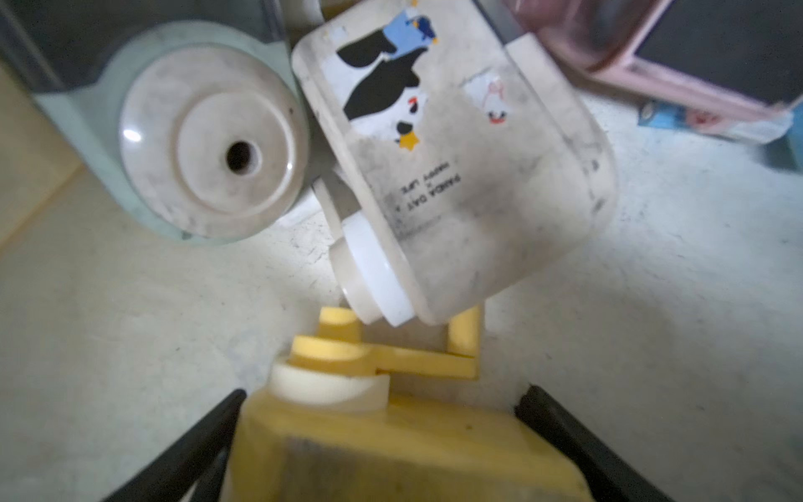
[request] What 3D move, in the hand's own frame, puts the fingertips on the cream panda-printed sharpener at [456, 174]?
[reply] 0.016 m right; 0.072 m up; 0.008 m forward
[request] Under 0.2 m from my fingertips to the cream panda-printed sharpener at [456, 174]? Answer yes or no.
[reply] Yes
